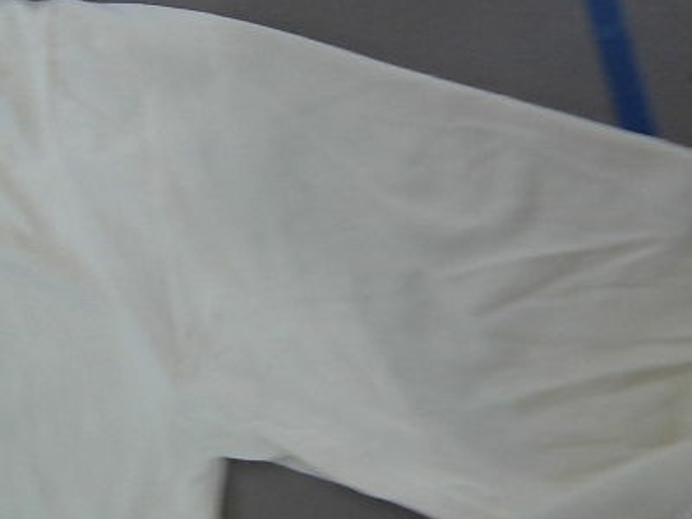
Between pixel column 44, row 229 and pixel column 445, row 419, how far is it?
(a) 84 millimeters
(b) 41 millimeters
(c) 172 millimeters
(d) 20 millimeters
(c) 172 millimeters

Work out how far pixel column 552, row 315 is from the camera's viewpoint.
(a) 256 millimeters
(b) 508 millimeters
(a) 256 millimeters

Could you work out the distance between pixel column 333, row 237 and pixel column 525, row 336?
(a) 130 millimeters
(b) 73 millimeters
(b) 73 millimeters

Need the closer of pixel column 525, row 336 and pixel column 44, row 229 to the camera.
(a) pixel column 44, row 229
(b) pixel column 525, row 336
(b) pixel column 525, row 336

